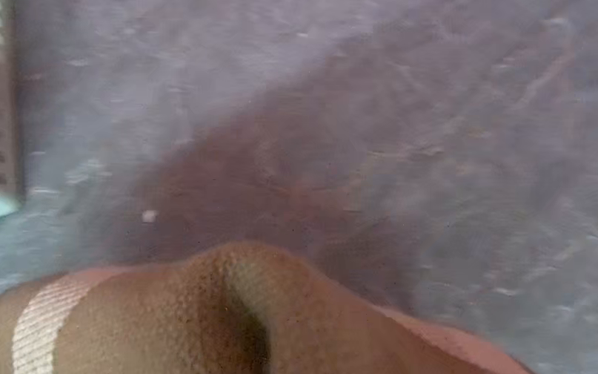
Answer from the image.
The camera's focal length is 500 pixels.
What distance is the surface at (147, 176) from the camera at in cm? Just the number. 32.6
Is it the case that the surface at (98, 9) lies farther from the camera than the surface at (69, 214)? yep
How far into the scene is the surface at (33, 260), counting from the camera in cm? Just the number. 31.9
